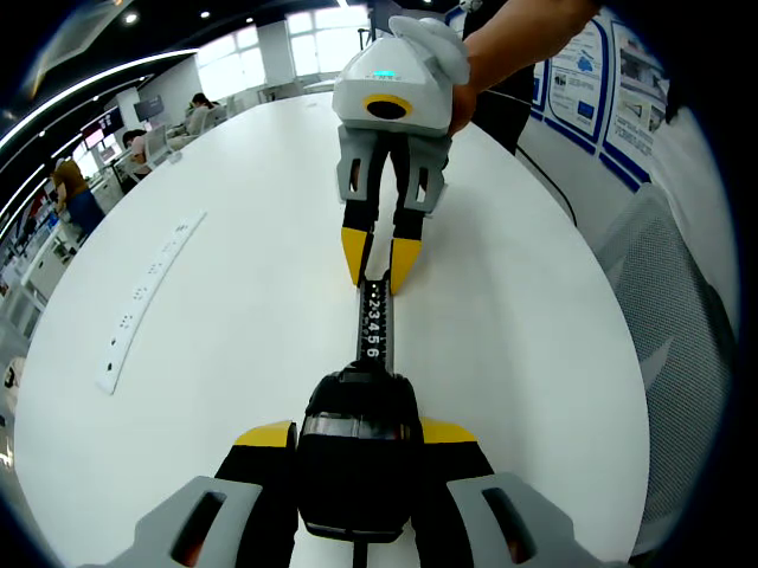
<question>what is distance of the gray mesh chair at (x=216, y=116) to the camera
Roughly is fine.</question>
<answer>235 cm</answer>
